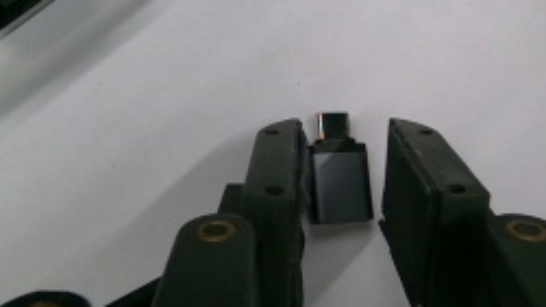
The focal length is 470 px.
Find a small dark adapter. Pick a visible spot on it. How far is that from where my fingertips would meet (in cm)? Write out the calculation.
Where the fingertips would meet: at (356, 188), depth ~ 11.2 cm
Small dark adapter: at (340, 177), depth ~ 10.6 cm
Ahead = object depth - fingertip depth = 10.6 - 11.2 = -0.6 cm
Right of the fingertips ~ -0.4 cm
Down from the fingertips ~ -0.3 cm
Distance = sqrt(ahead**2 + right**2 + down**2) = sqrt((-0.6)**2 + (-0.4)**2 + (-0.3)**2) = 0.8 cm
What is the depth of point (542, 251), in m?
0.065
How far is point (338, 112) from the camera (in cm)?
11.3
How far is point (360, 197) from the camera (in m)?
0.108
